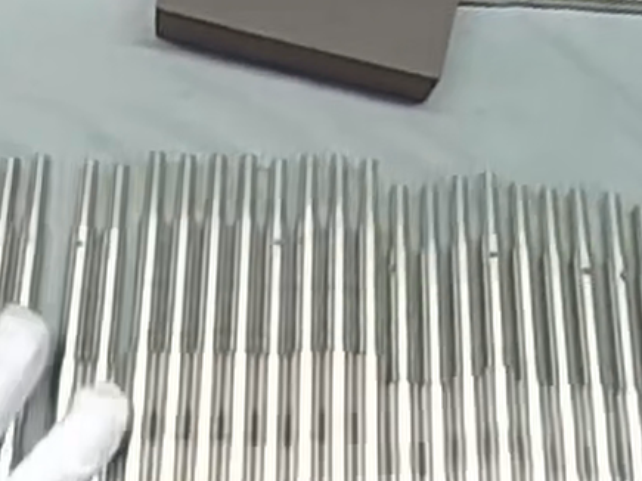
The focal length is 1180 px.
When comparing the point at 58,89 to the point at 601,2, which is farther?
the point at 601,2

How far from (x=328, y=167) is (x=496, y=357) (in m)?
0.082

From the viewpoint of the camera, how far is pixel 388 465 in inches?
13.79

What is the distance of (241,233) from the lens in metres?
0.375

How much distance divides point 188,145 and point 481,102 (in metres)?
0.102

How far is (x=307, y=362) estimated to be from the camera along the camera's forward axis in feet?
1.180

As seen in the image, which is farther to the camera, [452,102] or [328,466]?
[452,102]

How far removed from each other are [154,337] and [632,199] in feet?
0.547

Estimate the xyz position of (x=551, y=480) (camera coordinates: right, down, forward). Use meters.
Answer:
(0.067, 0.071, 0.356)

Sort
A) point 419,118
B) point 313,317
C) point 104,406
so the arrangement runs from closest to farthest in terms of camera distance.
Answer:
point 104,406, point 313,317, point 419,118

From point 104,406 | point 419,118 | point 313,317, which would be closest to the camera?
point 104,406

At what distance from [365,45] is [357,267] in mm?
74

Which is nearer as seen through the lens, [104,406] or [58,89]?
[104,406]

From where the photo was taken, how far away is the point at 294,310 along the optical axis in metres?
0.366

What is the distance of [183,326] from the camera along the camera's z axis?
358 mm

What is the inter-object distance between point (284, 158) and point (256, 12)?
49 mm

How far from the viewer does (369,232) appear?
0.383 metres

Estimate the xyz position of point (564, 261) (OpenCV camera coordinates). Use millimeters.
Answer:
(78, 7, 389)

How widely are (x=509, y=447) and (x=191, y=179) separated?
130mm

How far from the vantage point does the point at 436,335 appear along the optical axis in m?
0.371

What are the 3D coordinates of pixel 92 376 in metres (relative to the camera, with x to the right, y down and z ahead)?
(-0.068, 0.041, 0.347)

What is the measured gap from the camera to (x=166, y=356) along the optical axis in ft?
1.158

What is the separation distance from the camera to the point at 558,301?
38.2cm
